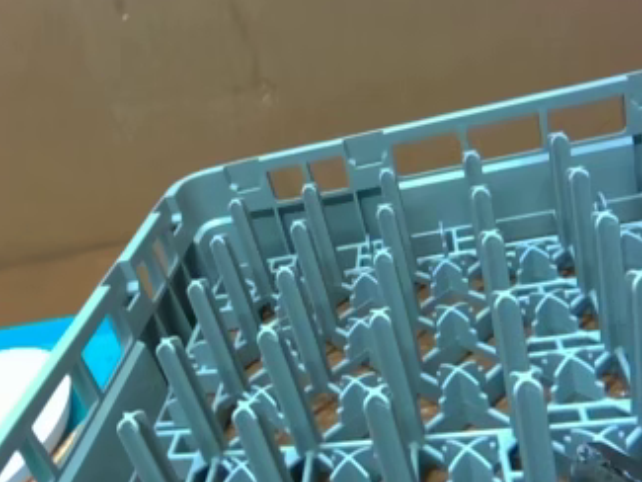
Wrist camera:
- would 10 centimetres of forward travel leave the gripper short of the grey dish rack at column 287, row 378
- yep
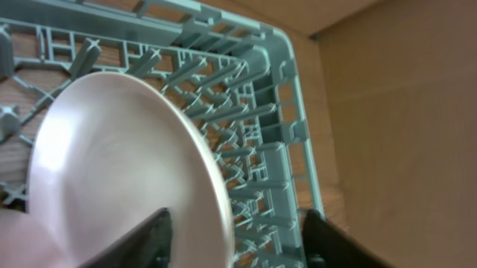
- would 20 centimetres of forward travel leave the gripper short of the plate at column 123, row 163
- nope
